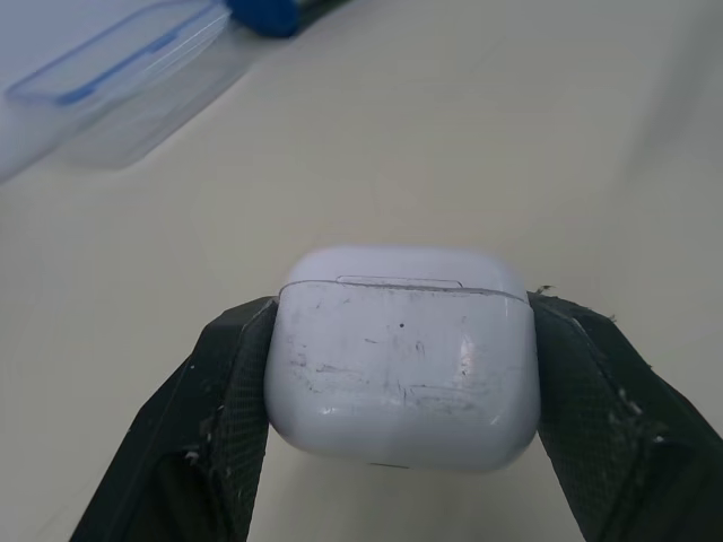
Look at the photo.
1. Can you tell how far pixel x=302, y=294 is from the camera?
That's 87 mm.
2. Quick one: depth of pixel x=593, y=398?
65 mm.
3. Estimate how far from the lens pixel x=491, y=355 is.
Pixel x=491, y=355 sits about 76 mm away.
